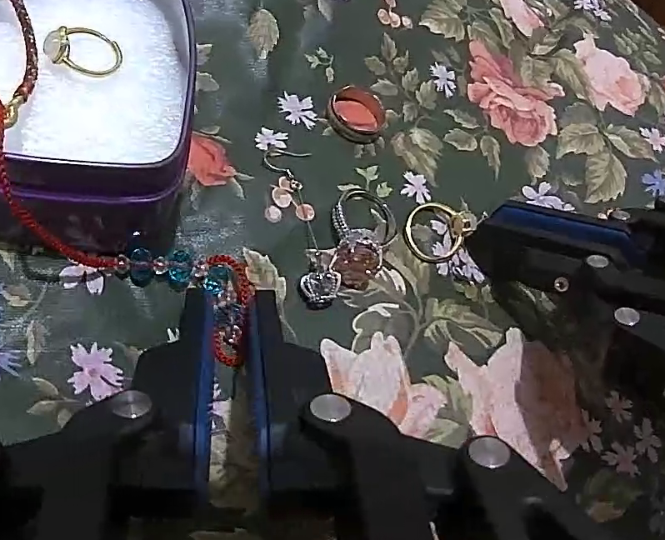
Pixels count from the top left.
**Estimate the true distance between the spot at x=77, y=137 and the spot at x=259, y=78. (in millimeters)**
It's about 80 mm.

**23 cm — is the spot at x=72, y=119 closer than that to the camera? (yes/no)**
yes

